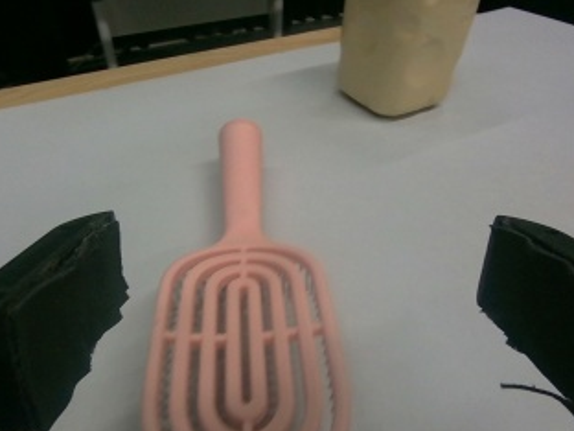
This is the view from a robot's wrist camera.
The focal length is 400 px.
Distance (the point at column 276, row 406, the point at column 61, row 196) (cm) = 21.1
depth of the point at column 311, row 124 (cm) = 34.8
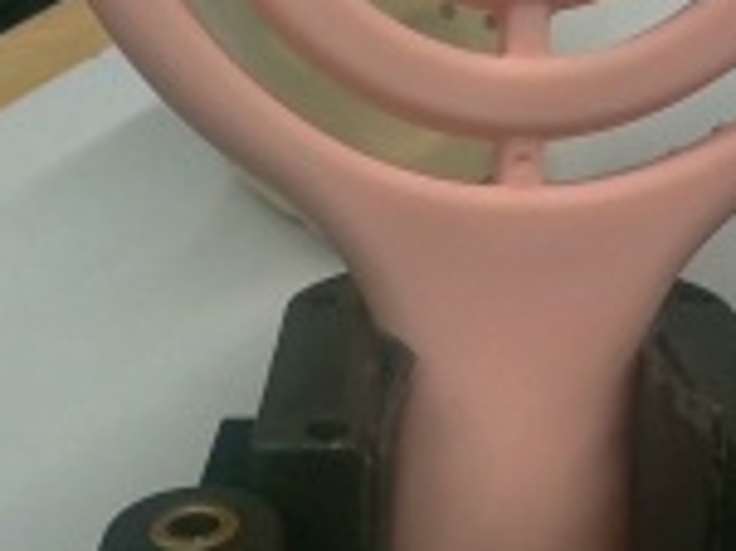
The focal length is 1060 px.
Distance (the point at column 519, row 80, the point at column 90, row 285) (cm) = 26.6
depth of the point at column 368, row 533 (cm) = 7.3
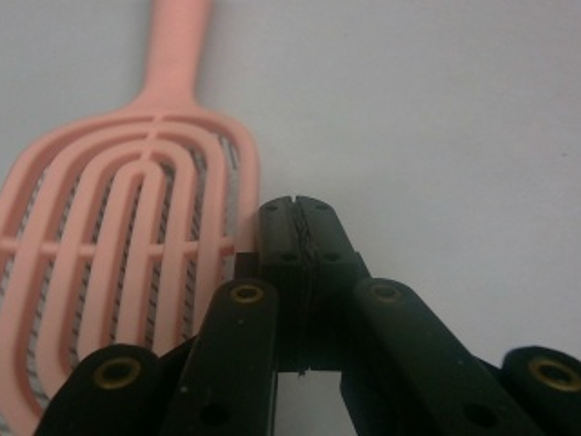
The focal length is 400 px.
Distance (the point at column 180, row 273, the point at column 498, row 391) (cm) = 6.4
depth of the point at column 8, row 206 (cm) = 11.1
